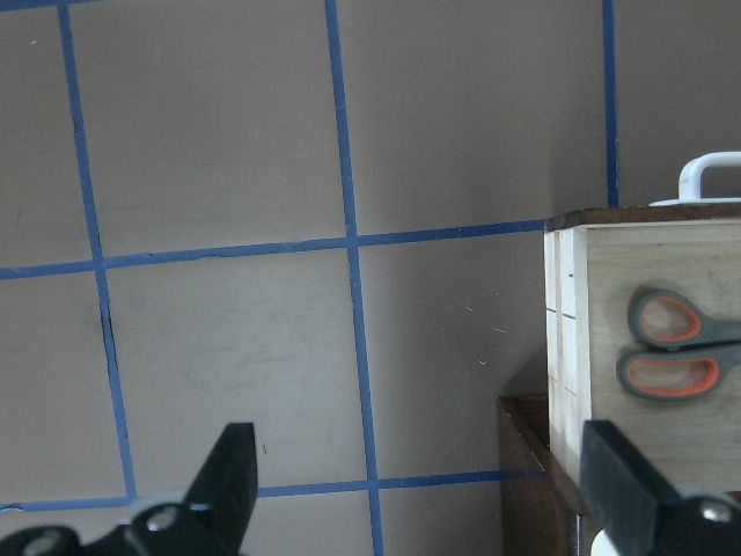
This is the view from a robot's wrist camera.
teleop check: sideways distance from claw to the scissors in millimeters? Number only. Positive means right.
+210

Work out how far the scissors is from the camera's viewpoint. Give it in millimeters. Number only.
363

